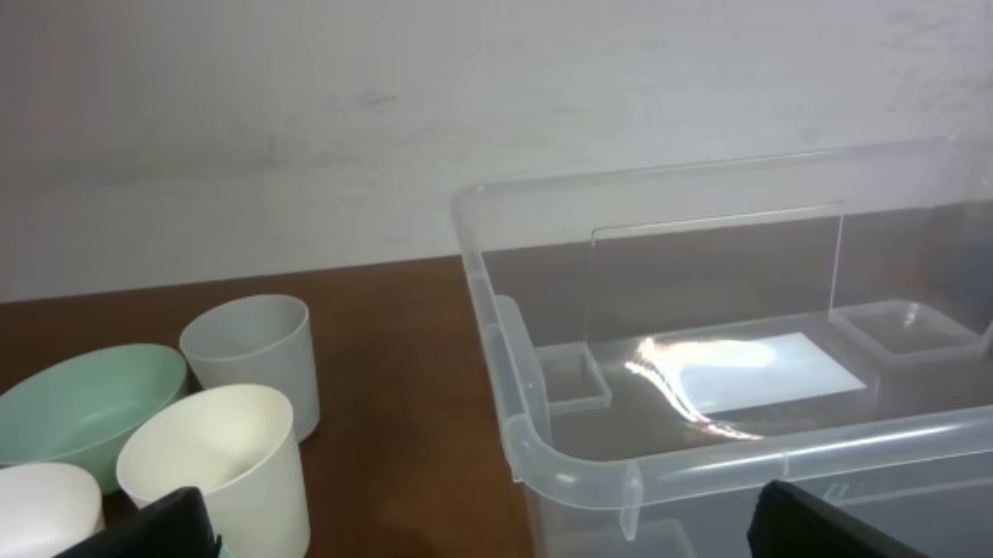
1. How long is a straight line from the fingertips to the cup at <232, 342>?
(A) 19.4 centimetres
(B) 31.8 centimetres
B
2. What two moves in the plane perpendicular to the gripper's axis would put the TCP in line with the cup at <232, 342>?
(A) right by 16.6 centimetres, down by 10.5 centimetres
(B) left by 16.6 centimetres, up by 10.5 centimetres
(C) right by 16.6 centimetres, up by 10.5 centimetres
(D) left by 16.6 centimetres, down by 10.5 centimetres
D
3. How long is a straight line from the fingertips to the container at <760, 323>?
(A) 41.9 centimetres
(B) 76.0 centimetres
A
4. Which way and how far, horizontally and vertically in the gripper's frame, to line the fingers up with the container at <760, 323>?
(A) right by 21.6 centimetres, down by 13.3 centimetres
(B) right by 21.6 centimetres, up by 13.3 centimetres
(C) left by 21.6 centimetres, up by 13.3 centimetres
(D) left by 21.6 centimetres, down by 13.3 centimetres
A
